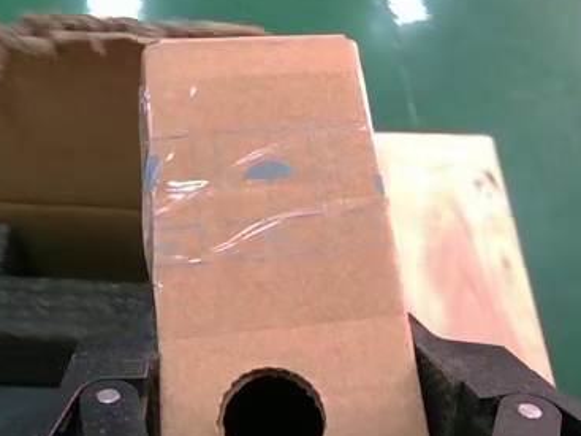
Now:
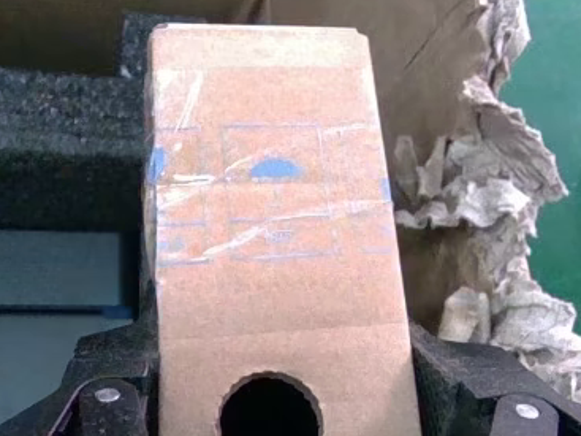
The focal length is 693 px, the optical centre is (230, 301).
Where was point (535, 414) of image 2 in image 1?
on the gripper
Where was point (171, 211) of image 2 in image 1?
moved
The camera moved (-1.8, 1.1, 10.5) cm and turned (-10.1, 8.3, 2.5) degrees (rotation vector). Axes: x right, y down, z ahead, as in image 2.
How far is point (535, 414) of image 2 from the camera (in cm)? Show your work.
Match in image 1: it moves with the camera, so can't triangulate
Depth ≈ 10.9 cm
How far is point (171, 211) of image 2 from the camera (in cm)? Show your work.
Match in image 1: it moved, so can't triangulate
Depth ≈ 13.7 cm
